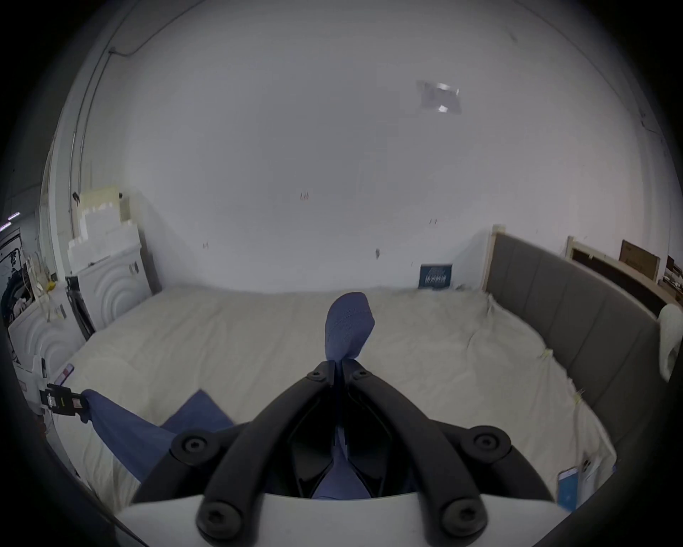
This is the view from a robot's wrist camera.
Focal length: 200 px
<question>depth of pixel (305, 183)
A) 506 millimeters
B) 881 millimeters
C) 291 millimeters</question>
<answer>B</answer>
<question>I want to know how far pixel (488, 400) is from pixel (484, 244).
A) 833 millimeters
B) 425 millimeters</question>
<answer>A</answer>
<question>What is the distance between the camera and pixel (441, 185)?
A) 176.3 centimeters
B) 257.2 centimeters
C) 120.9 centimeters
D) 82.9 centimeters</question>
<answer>D</answer>
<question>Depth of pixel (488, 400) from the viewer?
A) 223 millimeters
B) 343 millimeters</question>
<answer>B</answer>
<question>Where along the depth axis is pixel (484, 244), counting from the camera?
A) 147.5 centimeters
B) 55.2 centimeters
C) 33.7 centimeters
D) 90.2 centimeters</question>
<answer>D</answer>
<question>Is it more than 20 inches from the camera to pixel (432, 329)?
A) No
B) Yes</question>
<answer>B</answer>
